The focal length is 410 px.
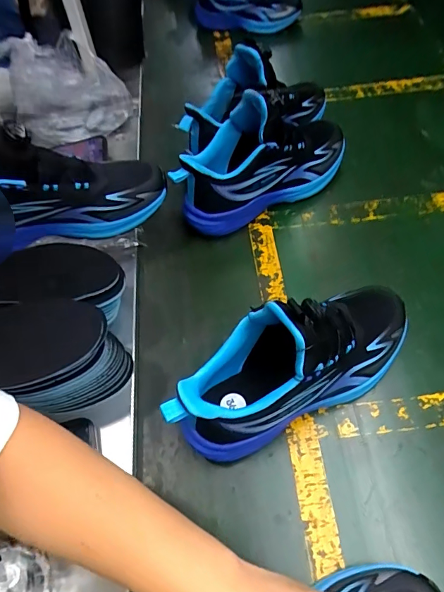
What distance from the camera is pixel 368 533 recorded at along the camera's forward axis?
393 millimetres

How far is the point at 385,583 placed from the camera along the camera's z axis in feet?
1.09

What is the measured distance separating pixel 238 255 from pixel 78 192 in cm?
22.5

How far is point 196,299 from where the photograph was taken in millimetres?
542

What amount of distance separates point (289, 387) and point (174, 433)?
0.540 feet

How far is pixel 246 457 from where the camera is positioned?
0.43m

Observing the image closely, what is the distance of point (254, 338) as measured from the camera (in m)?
0.42

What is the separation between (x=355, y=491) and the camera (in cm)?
41.2

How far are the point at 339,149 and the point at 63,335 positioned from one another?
1.552 feet

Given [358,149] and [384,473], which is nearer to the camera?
[384,473]

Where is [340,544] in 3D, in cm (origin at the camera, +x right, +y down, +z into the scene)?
(11.1, 23.4, 38.8)

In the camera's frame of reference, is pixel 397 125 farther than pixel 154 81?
No

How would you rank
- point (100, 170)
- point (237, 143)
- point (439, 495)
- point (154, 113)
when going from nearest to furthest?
point (439, 495) → point (100, 170) → point (237, 143) → point (154, 113)

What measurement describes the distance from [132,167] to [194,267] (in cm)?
15.5

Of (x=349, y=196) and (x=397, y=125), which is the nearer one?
(x=349, y=196)

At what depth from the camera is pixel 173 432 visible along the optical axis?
0.46 meters

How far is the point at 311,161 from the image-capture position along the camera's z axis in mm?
605

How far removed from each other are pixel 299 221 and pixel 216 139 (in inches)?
6.73

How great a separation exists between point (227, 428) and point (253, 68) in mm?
474

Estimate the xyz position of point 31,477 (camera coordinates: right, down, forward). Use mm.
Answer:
(-110, 105, 239)

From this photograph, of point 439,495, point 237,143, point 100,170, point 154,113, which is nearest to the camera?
point 439,495

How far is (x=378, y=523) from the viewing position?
0.40 metres

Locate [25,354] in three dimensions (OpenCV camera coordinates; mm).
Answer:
(-211, 62, 442)
